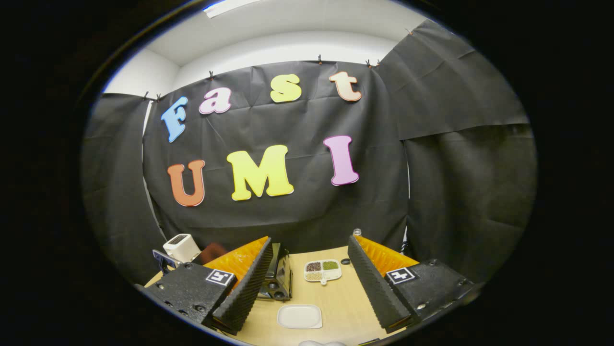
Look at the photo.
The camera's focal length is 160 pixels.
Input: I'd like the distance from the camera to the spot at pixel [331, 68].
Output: 84.0 cm
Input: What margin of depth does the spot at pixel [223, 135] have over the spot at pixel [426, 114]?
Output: 19.2 cm
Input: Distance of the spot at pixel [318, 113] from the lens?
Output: 81.9 cm
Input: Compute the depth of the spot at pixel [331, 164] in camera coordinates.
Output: 81.2 cm
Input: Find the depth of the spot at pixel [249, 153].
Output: 78.9 cm
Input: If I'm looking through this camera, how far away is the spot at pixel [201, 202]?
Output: 72.3 cm
